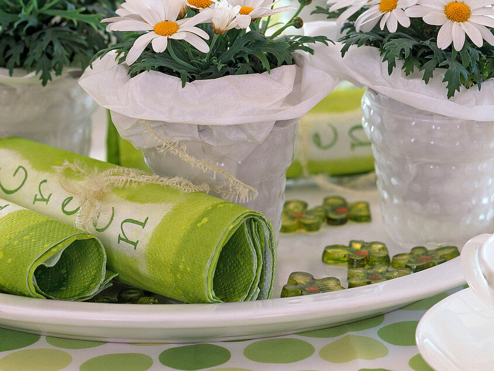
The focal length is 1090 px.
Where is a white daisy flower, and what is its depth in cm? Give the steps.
Pixel: (159, 21)
Edges: (108, 29), (199, 19)
Apparent size = √((199 - 108)² + (29 - 19)²) = 92 px
Real size ≈ 4.5 cm
Depth = focal length · real size / apparent size = 1090 · 4.5 / 92 = 53.3 cm
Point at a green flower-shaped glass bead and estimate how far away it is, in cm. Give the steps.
Pixel: (424, 257)
Edges: (391, 263), (458, 251)
Apparent size = √((458 - 391)² + (263 - 251)²) = 68 px
Real size ≈ 3.5 cm
Depth = focal length · real size / apparent size = 1090 · 3.5 / 68 = 56.1 cm
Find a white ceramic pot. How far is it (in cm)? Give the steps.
Pixel: (434, 171)
Edges: (365, 93), (487, 230)
Apparent size = √((487 - 365)² + (230 - 93)²) = 183 px
Real size ≈ 9.9 cm
Depth = focal length · real size / apparent size = 1090 · 9.9 / 183 = 59.0 cm
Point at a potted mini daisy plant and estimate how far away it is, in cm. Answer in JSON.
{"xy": [445, 81], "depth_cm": 54.3}
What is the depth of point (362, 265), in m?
0.563
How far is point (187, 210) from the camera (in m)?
0.512
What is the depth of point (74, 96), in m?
0.637
